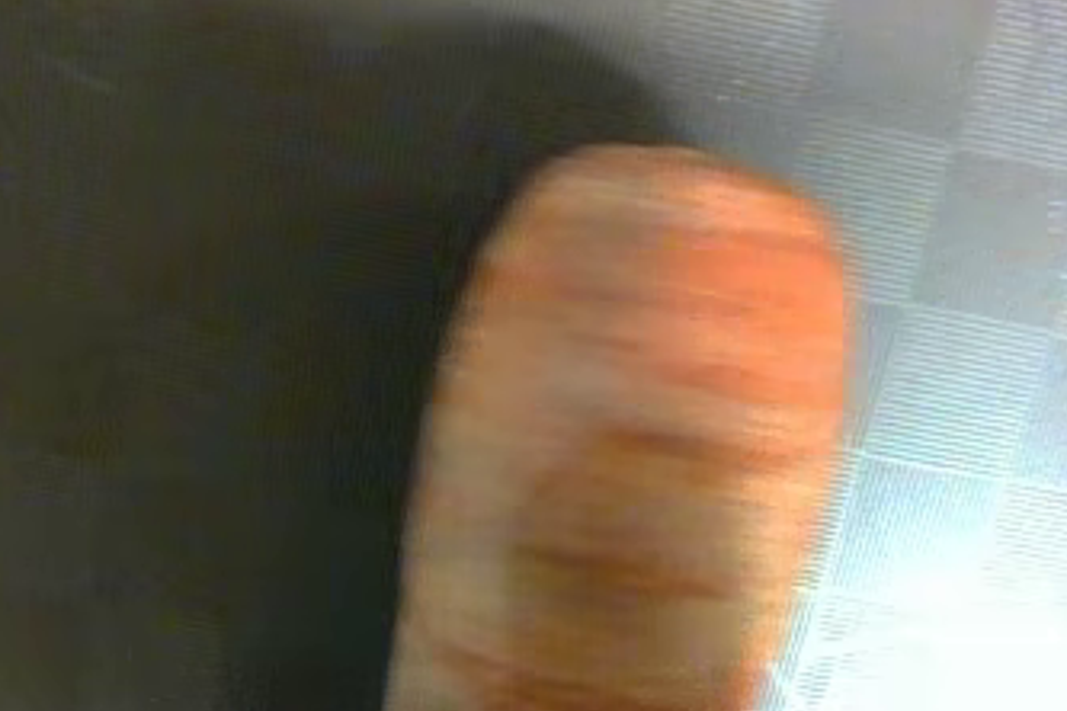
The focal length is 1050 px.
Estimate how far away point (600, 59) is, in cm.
7.9
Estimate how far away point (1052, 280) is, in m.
0.082
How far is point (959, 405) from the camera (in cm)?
8.5
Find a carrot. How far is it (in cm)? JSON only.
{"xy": [629, 453], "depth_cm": 6.3}
